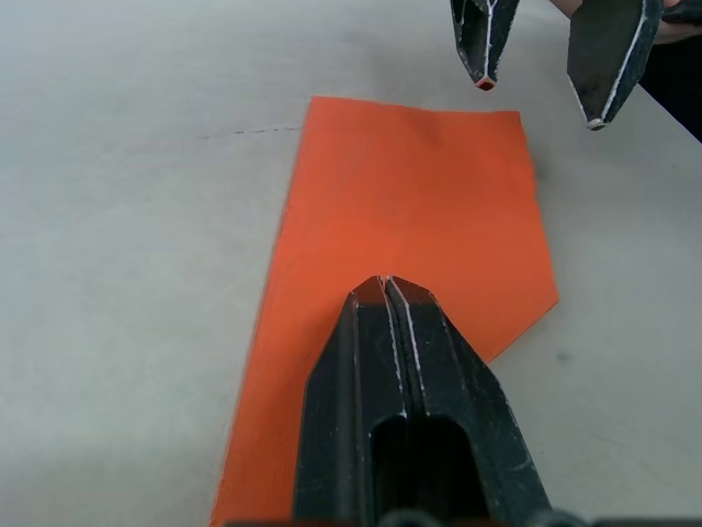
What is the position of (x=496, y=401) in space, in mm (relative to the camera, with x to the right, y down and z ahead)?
(21, 20, 63)

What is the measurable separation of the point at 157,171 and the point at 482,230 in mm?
91

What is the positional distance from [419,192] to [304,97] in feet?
0.201

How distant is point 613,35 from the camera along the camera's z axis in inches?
4.48

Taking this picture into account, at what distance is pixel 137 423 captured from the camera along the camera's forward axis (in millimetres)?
81

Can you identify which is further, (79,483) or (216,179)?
(216,179)

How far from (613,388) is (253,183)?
103 mm

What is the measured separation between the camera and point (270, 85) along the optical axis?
6.05 inches

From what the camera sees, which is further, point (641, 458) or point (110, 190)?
point (110, 190)

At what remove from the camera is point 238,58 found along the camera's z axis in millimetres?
162

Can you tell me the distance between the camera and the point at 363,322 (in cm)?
7.4

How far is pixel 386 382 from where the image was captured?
6.1cm

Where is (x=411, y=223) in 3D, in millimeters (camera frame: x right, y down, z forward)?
(16, -10, 113)

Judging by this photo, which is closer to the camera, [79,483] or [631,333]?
[79,483]

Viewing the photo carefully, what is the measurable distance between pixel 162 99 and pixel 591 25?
133 mm

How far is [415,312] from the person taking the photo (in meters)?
0.074

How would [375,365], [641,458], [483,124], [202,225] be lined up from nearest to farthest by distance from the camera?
[375,365]
[641,458]
[202,225]
[483,124]

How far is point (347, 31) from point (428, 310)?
6.18 inches

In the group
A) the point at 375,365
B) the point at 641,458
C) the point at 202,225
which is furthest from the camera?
the point at 202,225

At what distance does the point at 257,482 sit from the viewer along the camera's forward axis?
73mm

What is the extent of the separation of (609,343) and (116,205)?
127mm

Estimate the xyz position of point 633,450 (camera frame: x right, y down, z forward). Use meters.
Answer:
(0.057, 0.038, 0.085)

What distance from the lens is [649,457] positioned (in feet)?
0.278
